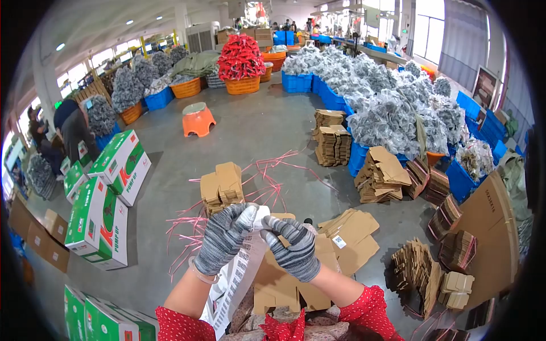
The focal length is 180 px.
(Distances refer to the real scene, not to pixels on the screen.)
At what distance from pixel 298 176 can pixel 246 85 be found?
1.652 m

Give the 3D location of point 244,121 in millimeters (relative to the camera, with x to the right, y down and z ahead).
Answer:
(-286, -512, 1833)

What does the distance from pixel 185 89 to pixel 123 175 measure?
178.2 cm

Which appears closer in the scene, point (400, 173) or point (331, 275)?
point (331, 275)

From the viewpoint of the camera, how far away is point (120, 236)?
810 mm

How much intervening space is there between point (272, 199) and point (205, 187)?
17.47 inches

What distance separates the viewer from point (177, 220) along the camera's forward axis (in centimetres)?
102.3

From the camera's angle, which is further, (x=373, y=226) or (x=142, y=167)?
(x=142, y=167)

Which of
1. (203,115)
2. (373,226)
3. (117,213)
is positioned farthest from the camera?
(203,115)

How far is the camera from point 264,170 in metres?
1.312

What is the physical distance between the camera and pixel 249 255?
363 mm

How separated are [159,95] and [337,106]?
2542mm

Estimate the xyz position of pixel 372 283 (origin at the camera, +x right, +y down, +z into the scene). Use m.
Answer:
(0.559, 0.630, 0.696)

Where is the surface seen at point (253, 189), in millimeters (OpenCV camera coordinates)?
(-126, 141, 1206)

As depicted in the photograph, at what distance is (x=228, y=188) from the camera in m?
0.947

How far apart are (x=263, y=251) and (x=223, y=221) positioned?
133 millimetres

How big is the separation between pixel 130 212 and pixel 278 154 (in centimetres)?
133.8

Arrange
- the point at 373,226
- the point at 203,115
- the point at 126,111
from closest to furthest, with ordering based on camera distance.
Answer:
1. the point at 373,226
2. the point at 203,115
3. the point at 126,111

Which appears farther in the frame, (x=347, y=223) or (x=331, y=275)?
(x=347, y=223)

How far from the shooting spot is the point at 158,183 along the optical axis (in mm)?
1248

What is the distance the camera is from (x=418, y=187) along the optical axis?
0.916 meters

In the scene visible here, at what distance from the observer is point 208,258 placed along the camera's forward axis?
9.12 inches

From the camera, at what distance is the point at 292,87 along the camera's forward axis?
2221 mm
